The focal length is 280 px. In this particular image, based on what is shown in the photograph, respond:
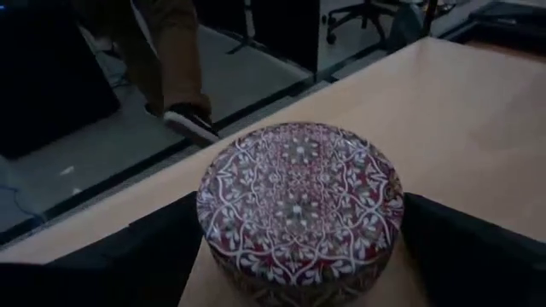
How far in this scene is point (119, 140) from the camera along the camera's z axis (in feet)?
4.673

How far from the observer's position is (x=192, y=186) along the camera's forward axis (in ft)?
0.460

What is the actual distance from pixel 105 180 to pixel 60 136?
520 mm

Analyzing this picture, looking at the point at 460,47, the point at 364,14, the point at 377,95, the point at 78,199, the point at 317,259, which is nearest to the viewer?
the point at 317,259

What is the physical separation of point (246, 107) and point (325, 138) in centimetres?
148.3

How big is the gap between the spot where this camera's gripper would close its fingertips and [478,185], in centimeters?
8.1

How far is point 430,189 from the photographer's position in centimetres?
12.2

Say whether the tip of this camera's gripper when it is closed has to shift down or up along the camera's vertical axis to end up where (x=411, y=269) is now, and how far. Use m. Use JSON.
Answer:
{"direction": "down", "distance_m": 0.022}

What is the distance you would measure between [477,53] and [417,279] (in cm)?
19.9

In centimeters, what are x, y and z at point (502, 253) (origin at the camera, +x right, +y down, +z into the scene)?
(5.2, 2.2, 6.2)

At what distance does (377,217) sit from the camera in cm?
7.3

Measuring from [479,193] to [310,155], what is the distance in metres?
0.085

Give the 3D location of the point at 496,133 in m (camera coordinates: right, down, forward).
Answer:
(0.118, -0.012, 0.145)

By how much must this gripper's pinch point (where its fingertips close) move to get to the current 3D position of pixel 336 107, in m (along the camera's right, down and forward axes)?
(0.028, -0.050, 0.064)

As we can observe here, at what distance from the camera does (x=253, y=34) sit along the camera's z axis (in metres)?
2.110

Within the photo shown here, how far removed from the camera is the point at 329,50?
197.2 cm

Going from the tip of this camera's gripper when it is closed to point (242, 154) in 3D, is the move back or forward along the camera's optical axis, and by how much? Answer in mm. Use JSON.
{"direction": "back", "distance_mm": 21}

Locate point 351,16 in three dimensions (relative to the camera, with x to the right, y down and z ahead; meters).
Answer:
(0.630, -1.144, 2.252)

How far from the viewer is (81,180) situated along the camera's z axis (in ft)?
4.068

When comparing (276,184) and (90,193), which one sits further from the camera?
(90,193)

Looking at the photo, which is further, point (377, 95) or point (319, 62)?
point (319, 62)

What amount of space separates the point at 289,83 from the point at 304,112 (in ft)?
5.207

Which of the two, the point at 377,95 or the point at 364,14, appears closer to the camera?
the point at 377,95

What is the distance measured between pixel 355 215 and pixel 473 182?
84 millimetres

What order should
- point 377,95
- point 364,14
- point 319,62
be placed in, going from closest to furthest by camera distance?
point 377,95, point 319,62, point 364,14

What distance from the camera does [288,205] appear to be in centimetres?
7.6

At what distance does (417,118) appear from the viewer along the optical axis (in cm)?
15.9
